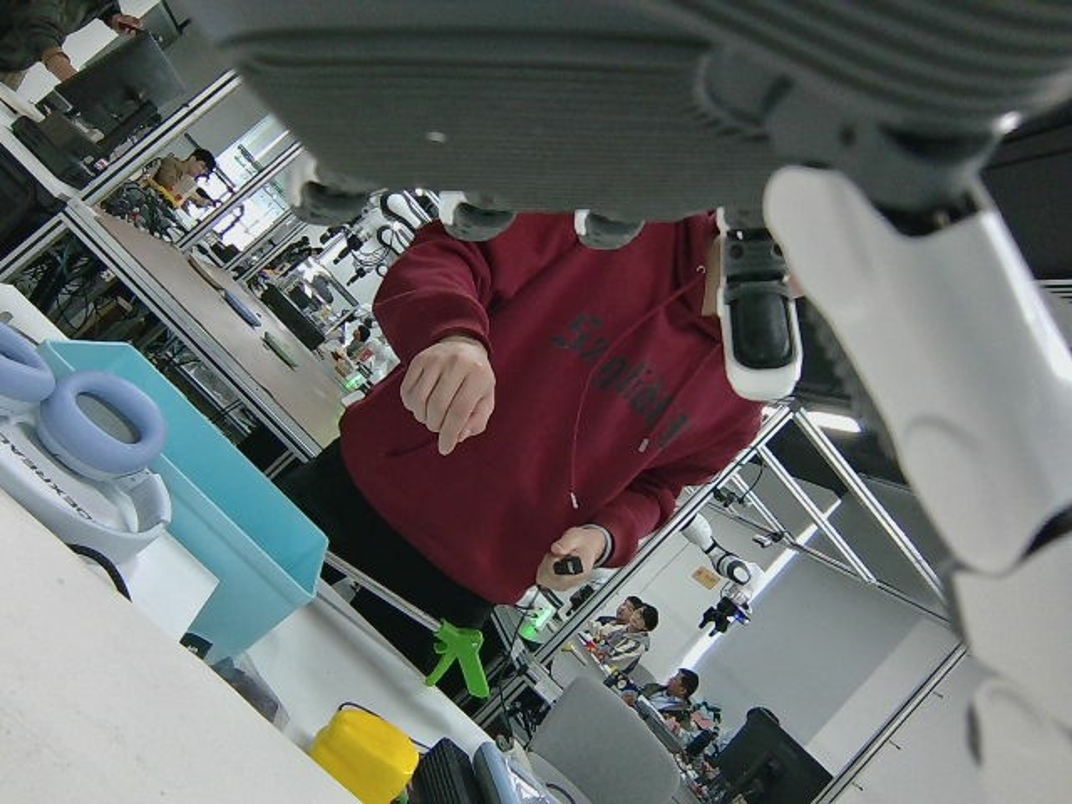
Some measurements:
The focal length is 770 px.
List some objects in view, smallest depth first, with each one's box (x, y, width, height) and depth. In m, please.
1. yellow object: [310, 709, 109, 95], 0.677 m
2. light blue plastic bin: [39, 340, 288, 322], 0.867 m

